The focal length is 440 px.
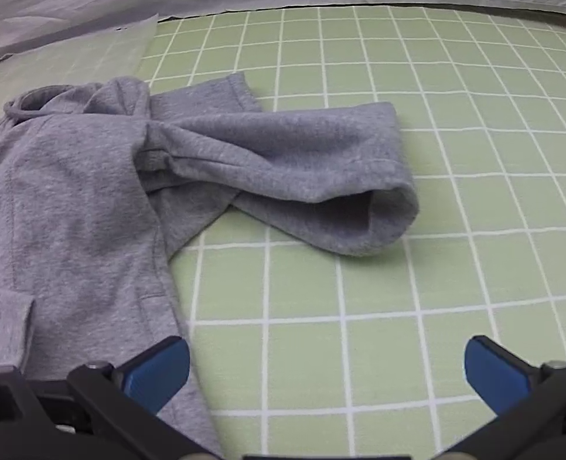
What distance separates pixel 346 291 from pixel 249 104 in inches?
6.01

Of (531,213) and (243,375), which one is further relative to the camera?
(531,213)

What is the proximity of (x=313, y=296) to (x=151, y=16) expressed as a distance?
1.326ft

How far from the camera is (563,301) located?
196mm

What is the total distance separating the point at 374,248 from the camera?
21.5 centimetres

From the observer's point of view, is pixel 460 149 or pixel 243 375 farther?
pixel 460 149

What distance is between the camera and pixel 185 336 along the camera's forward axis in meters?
0.205

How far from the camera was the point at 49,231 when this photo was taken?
0.649ft

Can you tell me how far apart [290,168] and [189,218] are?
0.213ft

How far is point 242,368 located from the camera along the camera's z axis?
19.9 cm

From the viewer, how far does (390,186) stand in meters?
0.189

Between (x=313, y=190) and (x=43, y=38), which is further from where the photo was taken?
(x=43, y=38)

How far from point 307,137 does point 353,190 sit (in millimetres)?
41

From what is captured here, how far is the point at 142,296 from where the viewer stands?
0.672 ft

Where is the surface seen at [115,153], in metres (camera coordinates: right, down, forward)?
(-0.085, -0.038, 0.207)

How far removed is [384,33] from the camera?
14.91 inches

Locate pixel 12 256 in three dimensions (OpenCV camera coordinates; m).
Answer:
(-0.137, 0.013, 0.189)

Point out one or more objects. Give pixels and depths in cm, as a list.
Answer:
- grey zip hoodie (47, 201): 20.0 cm
- green grid mat (525, 237): 22.4 cm
